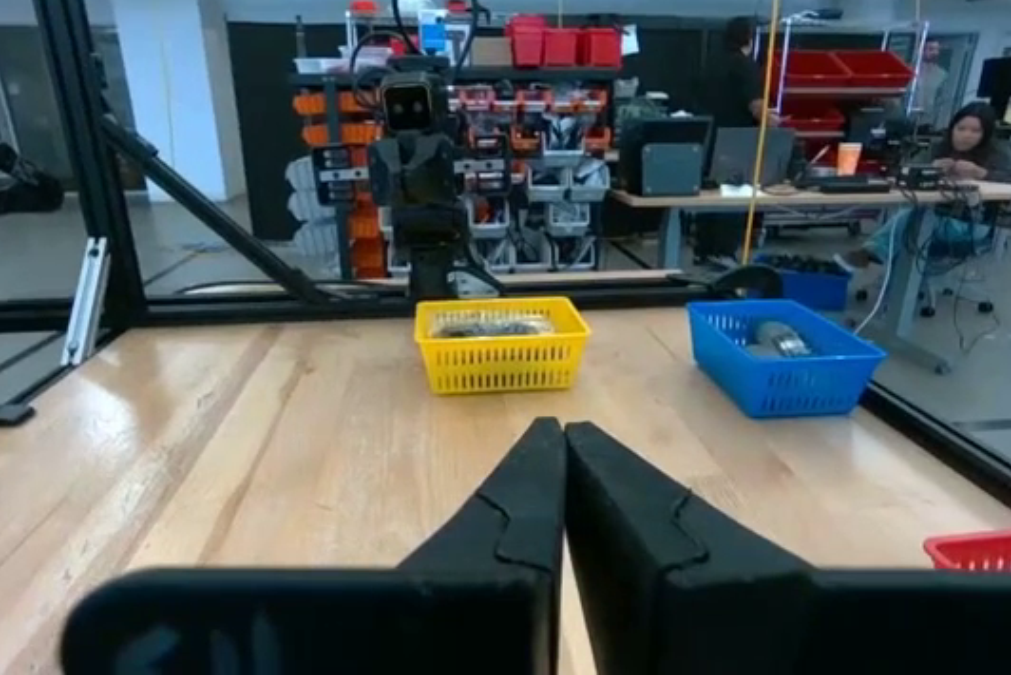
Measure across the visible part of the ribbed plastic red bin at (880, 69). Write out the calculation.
Real size ≈ 35.7 cm
Edge pixels: (847, 67), (912, 70)
Size in pixels = √((912 − 847)² + (70 − 67)²) = 65 px
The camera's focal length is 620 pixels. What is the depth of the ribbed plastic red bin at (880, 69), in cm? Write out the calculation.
Distance from the camera = focal length × real size ÷ size in pixels = 620 × 35.7 ÷ 65 = 340.5 cm
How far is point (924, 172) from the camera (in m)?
2.299
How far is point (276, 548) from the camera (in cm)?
36.2
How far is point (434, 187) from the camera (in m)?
0.597
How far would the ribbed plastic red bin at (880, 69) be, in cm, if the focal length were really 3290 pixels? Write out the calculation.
Distance from the camera = focal length × real size ÷ size in pixels = 3290 × 35.7 ÷ 65 = 1807.0 cm
